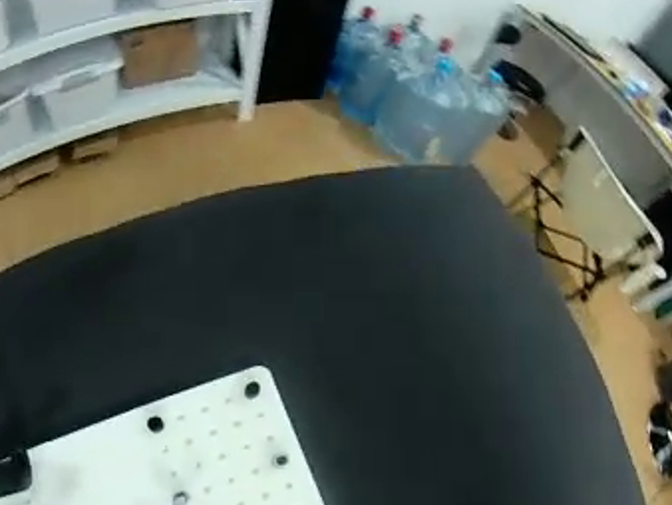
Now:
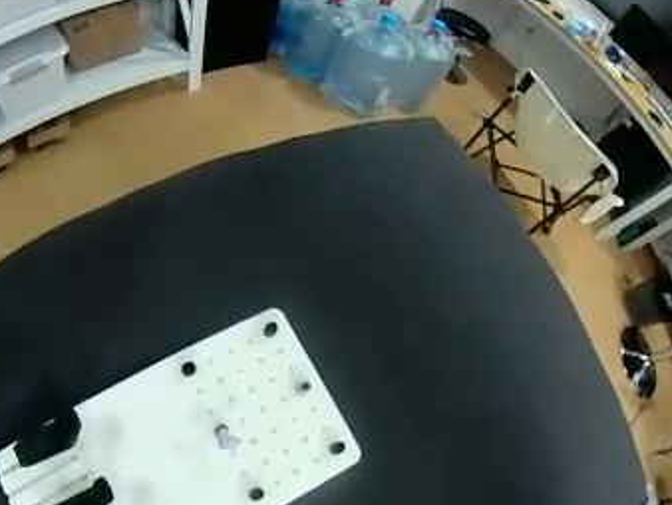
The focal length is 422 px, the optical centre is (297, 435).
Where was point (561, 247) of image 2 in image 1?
[598, 316]
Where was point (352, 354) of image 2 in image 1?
[345, 427]
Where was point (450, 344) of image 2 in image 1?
[461, 424]
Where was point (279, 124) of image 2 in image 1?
[323, 163]
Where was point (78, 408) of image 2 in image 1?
[33, 451]
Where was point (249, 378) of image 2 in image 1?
[221, 443]
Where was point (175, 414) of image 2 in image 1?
[136, 472]
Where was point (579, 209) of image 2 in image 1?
[619, 278]
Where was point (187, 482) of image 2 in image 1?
out of view
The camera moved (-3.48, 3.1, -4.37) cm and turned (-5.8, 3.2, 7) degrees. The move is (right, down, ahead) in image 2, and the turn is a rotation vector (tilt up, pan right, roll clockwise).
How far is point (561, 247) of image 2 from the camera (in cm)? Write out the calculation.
In image 1: (598, 316)
Lens distortion: too large to triangulate
Estimated depth ≈ 146.1 cm
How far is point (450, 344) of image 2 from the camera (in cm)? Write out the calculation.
In image 1: (461, 424)
Lens distortion: too large to triangulate
Estimated depth ≈ 41.4 cm
